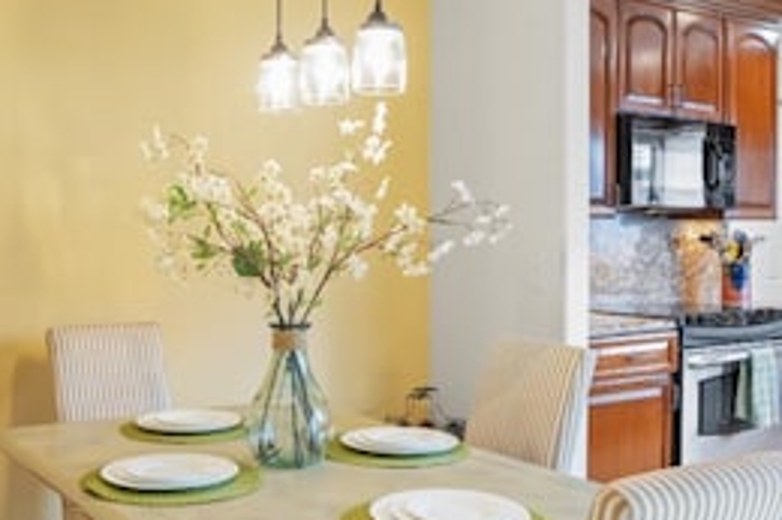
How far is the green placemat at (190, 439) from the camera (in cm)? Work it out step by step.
Edges: (118, 432), (245, 436)
Real size: about 31.2 cm
Size in the image = sqrt((245 - 118)^2 + (436 - 432)^2) = 127 px
Focal length: about 970 px
Distance from the camera = focal length * real size / size in the image = 970 * 31.2 / 127 = 238.3 cm
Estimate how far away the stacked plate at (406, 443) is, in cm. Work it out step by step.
Edges: (338, 440), (459, 440)
Real size: about 28.4 cm
Size in the image = 459 - 338 = 121 px
Distance from the camera = focal length * real size / size in the image = 970 * 28.4 / 121 = 227.7 cm
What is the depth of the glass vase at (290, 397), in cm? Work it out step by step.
Edges: (288, 324), (287, 469)
Real size: about 31.6 cm
Size in the image = sqrt((288 - 287)^2 + (469 - 324)^2) = 145 px
Distance from the camera = focal length * real size / size in the image = 970 * 31.6 / 145 = 211.4 cm
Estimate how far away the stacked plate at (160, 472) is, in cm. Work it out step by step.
Edges: (97, 472), (239, 472)
Real size: about 28.6 cm
Size in the image = 239 - 97 = 142 px
Distance from the camera = focal length * real size / size in the image = 970 * 28.6 / 142 = 195.4 cm
